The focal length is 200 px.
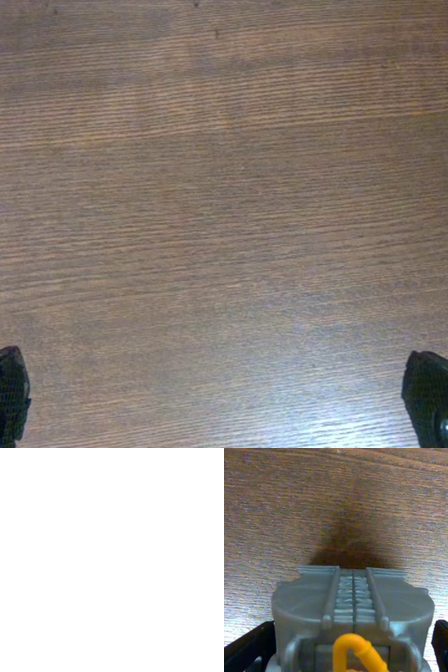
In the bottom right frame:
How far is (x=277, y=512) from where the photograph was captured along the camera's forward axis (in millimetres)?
112

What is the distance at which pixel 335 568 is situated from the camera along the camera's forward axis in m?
0.094

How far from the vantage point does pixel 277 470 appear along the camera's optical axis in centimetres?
10.7

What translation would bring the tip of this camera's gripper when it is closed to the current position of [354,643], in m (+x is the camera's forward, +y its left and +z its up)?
(-0.037, 0.004, 0.010)

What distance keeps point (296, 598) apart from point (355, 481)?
68 millimetres

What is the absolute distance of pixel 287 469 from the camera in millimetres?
106

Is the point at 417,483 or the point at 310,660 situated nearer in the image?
the point at 310,660

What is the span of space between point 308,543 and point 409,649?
75mm

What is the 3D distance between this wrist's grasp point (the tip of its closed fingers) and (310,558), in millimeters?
47

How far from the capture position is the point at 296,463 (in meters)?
0.105

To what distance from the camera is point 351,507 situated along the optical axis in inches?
4.23

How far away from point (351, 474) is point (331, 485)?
12mm

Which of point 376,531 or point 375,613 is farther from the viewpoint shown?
point 376,531

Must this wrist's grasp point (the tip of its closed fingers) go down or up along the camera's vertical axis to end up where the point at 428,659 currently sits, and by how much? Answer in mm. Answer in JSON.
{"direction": "down", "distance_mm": 30}

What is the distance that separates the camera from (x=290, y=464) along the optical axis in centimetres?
10.6

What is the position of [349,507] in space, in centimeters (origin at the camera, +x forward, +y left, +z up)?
(10.8, -0.8, 2.8)

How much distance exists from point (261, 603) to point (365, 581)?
0.070 metres

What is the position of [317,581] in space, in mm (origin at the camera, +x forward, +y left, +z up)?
(85, 7, -9)

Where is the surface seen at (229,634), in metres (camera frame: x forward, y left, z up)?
(0.131, 0.065, -0.046)

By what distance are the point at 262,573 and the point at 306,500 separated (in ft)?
0.159

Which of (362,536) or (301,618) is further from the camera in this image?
(362,536)

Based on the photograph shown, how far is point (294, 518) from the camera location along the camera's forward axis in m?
0.112

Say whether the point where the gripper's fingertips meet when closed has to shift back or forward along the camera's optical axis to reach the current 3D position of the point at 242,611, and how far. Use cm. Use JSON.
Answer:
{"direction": "forward", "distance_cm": 3.2}

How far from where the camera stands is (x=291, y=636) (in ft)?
0.211

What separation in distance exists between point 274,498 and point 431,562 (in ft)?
0.304
